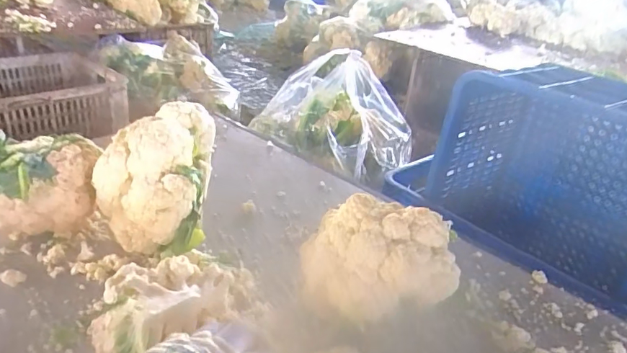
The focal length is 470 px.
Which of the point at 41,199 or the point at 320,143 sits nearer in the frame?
the point at 41,199

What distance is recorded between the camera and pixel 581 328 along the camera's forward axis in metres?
0.57

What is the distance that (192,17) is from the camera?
75.58 inches

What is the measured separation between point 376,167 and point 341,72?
258 mm

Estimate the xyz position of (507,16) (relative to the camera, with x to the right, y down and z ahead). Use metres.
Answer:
(0.939, -0.775, 2.292)

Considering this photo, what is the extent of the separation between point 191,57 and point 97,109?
43.4 cm

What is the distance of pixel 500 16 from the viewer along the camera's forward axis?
2.25 metres

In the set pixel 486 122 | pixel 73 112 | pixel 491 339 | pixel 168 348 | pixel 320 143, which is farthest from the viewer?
pixel 73 112

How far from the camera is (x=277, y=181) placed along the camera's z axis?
0.81 metres

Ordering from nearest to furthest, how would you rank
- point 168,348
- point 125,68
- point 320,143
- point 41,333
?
point 168,348 → point 41,333 → point 320,143 → point 125,68

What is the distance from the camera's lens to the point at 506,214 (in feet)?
3.52

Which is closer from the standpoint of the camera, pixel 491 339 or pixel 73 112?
pixel 491 339

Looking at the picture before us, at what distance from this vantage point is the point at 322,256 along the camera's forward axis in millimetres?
516

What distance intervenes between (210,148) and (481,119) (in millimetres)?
541

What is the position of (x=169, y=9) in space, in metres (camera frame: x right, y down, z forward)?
(-0.581, -0.674, 1.909)

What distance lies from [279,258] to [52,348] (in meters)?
0.27

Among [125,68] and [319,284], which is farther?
[125,68]

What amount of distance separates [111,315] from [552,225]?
905 millimetres

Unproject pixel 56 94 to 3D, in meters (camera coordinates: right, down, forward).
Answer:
(-0.639, -0.203, 1.174)

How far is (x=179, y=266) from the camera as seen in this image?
0.47 metres

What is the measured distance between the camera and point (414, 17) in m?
2.39

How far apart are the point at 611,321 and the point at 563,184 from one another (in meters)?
0.45

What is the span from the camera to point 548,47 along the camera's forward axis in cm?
204.6
